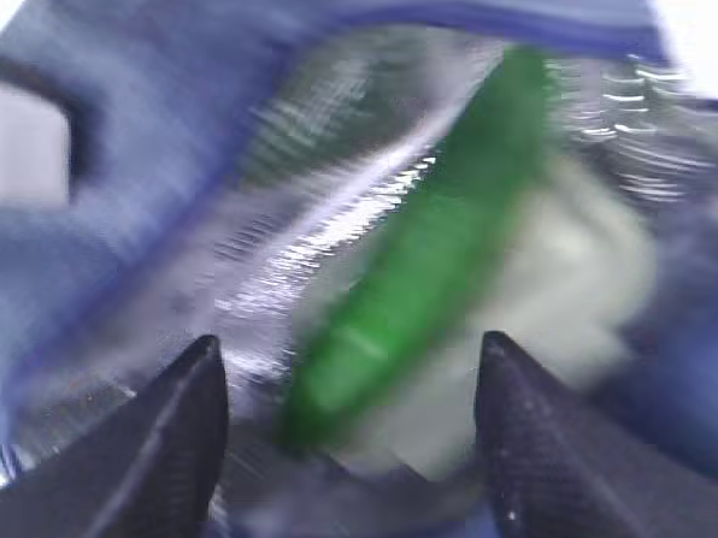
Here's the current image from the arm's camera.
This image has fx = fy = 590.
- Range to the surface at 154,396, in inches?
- Estimated at 3.6 inches.
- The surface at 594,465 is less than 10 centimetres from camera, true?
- Yes.
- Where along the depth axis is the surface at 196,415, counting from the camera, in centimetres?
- Somewhere near 10.0 centimetres.
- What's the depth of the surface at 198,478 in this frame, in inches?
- Approximately 4.0 inches.
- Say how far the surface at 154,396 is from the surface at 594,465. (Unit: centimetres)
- Estimated: 6.3 centimetres.
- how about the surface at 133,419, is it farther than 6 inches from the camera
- No.
